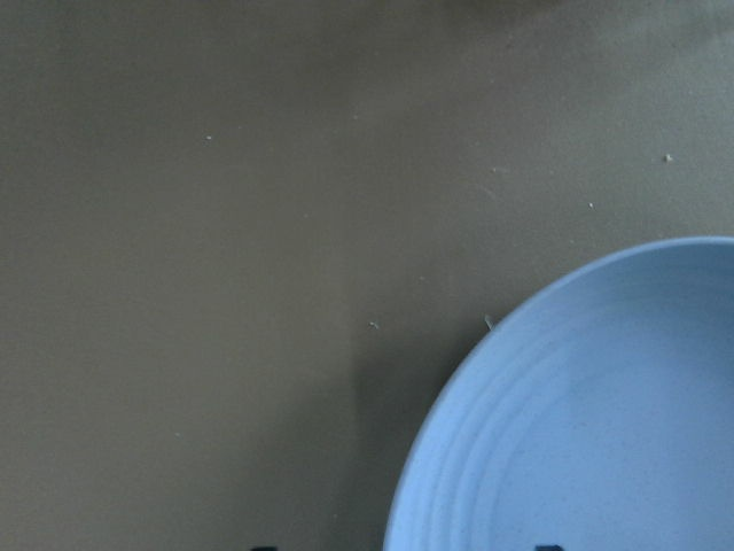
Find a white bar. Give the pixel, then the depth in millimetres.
not found
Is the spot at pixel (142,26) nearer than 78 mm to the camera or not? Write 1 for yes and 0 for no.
0
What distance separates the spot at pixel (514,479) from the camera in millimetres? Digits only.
202
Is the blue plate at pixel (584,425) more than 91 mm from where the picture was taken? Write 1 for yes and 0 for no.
1
